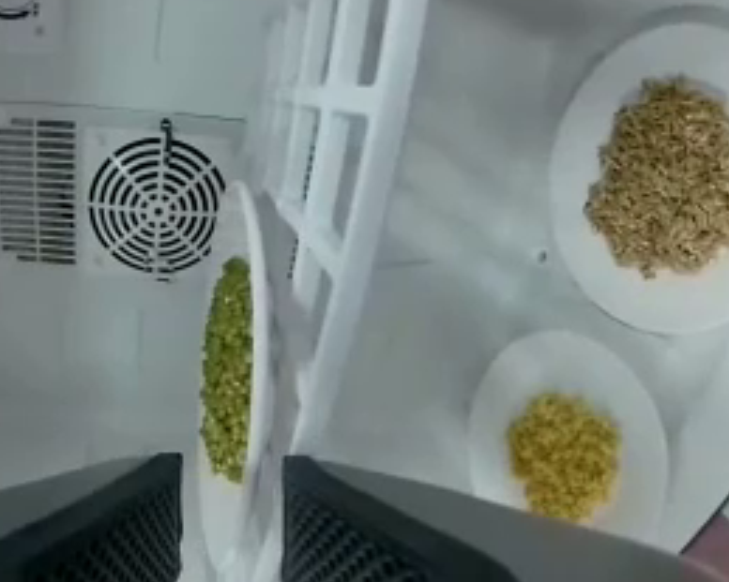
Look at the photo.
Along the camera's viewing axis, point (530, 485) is 27.7 cm out.
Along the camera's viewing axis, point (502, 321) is 33.5 cm out.
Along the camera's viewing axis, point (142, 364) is 25.7 cm out.
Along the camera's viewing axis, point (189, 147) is 20.6 cm out.
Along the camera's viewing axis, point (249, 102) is 21.3 cm out.
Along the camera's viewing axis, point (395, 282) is 31.0 cm out.
